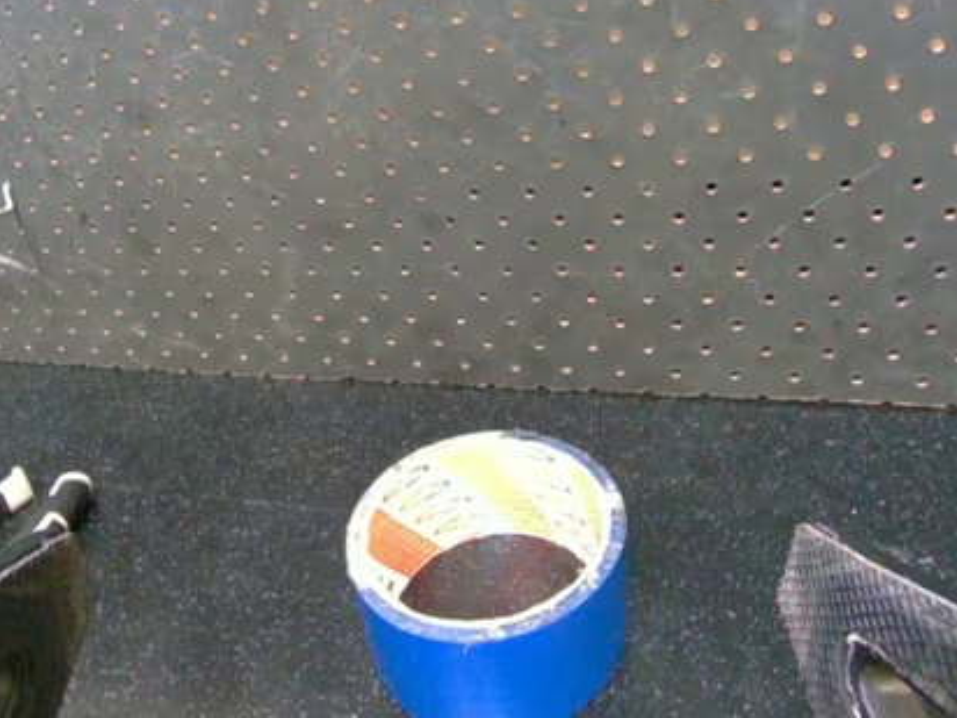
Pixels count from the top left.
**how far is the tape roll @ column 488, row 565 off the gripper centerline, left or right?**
1.1cm to the right

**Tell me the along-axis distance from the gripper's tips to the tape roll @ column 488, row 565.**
11.7cm

